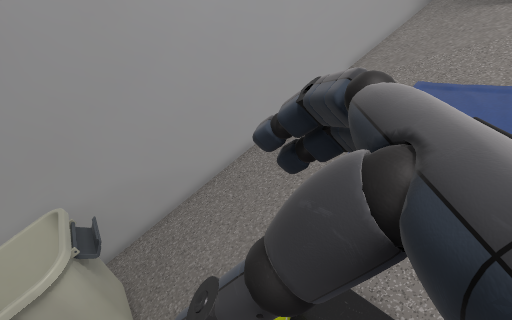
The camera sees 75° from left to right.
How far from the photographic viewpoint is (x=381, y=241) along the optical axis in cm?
6.9

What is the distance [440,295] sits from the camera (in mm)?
55

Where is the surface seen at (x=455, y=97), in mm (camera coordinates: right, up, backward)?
(340, 106, -564)

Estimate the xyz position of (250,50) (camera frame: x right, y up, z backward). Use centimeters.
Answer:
(-1.2, 23.8, -71.9)

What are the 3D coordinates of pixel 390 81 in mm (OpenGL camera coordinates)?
(44, 26, -109)

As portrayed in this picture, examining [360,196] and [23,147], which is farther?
[23,147]

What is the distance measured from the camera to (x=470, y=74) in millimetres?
601

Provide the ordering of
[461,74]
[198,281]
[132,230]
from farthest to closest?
[132,230] > [461,74] > [198,281]

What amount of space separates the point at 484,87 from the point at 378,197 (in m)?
0.607

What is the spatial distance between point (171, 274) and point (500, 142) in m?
0.562

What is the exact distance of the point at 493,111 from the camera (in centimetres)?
49.7

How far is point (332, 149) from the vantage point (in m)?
0.163

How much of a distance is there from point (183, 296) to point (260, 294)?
46.4 centimetres

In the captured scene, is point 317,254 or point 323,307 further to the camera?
point 323,307

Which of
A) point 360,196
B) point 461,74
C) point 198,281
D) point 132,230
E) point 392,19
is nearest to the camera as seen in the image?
point 360,196

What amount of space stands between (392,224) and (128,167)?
0.647 m

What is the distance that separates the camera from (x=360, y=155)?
7.6cm

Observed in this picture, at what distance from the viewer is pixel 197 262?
1.797ft

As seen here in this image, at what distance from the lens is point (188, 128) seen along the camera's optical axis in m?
0.693

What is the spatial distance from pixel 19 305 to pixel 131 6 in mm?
486

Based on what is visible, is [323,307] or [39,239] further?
[39,239]

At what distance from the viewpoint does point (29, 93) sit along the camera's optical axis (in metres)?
0.543

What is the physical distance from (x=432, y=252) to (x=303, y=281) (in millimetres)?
33
